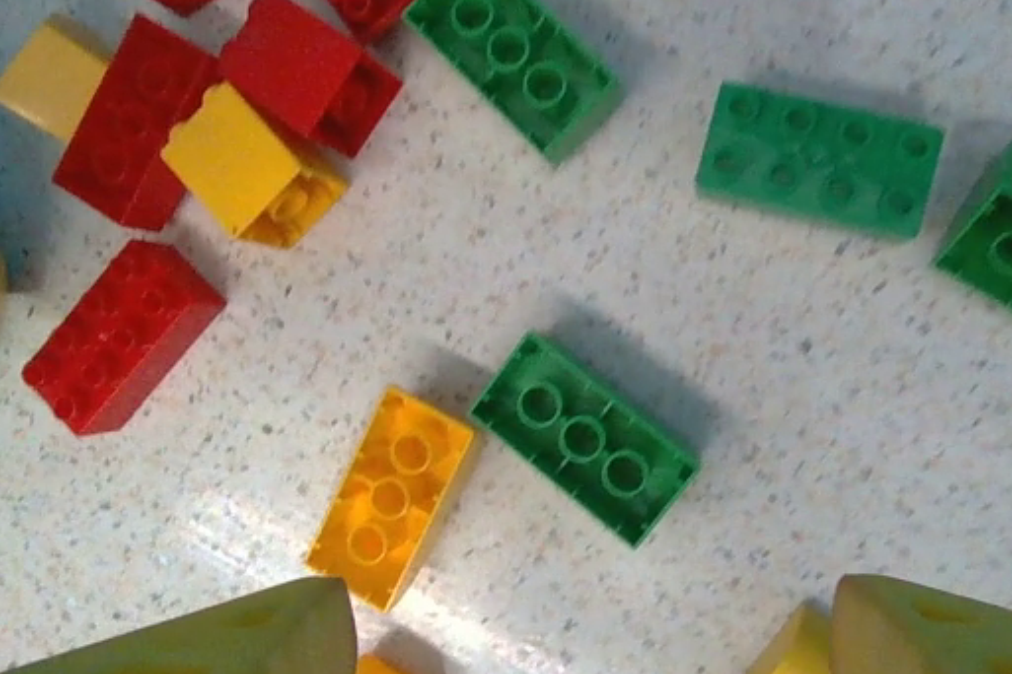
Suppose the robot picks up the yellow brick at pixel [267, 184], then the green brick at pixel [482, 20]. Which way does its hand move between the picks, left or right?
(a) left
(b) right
(b)

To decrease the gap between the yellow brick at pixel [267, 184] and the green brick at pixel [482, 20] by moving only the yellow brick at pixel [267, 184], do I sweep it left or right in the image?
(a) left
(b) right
(b)

